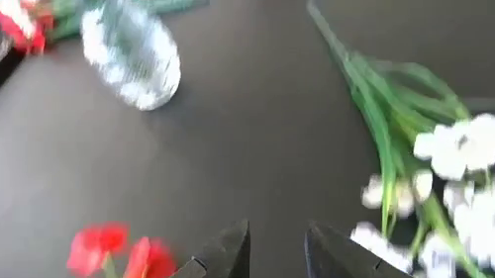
If the photo were rotated 180 degrees, which side of the red sprig near 141,268 would the white sprig near 468,197 be on, left or right?
Left.
To slide the red sprig near 141,268 to the nearest side edge of the photo, which way should it move, left or right?
Left.
Seen from the wrist camera, if the arm fetches the white sprig near 468,197 and brings it back to the gripper's starting point, is the trip out a move to the left?
No.
